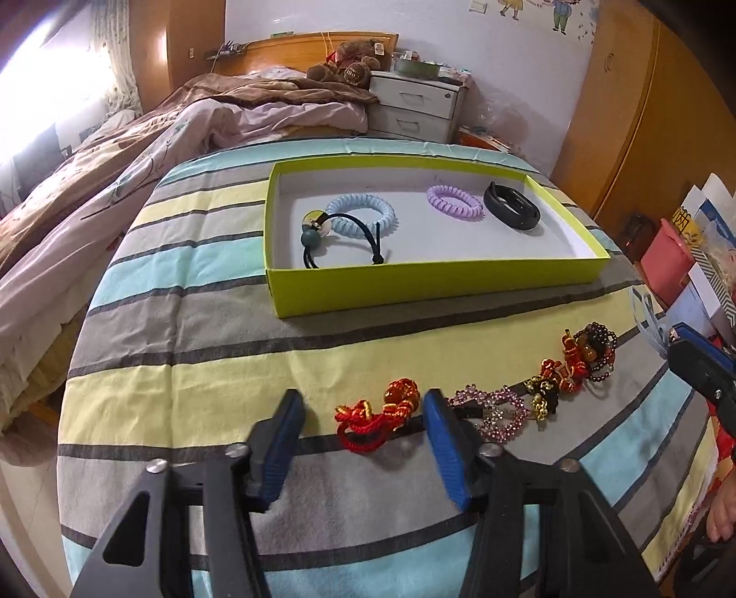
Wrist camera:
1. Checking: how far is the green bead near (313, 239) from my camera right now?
The depth is 18 centimetres.
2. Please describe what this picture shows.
The picture shows a gripper over a striped cloth in a bedroom, with several bracelets and beaded accessories lying in front of a shallow box that holds coiled bands and other bracelets.
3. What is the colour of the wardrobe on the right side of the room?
The wardrobe is brown.
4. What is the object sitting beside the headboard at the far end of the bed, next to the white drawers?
It is a brown teddy bear.
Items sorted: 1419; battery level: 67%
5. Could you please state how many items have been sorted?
A total of 1419 items have been sorted.
